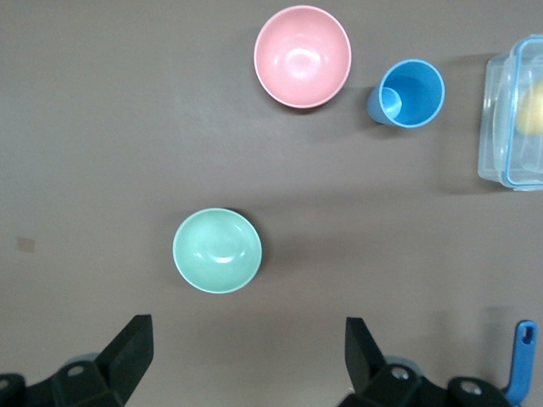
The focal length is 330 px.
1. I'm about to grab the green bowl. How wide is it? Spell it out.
Fourteen centimetres.
